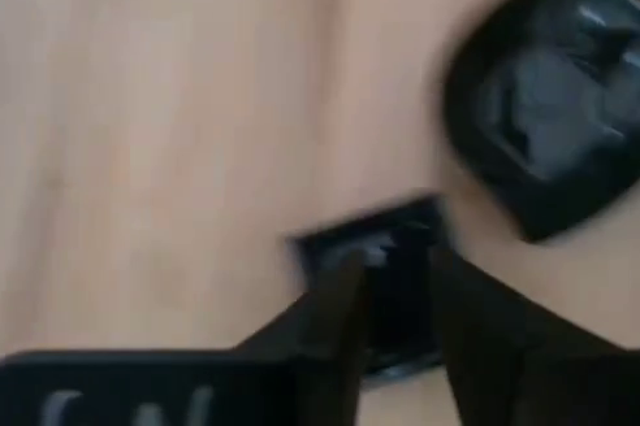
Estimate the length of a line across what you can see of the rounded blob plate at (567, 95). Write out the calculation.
Physical span ≈ 8.2 cm
Opposite edges: (496, 5), (636, 182)
Span in the image = sqrt((636 - 496)^2 + (182 - 5)^2) = 226 px
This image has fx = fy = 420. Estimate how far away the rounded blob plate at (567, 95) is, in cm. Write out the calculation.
Depth = focal length * physical span / span in the image = 420 * 8.2 / 226 = 15.2 cm
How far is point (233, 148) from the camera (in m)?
0.19
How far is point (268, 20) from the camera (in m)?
0.19
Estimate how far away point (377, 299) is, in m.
0.16
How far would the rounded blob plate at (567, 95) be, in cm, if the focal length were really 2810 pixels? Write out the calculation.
Depth = focal length * physical span / span in the image = 2810 * 8.2 / 226 = 102.0 cm
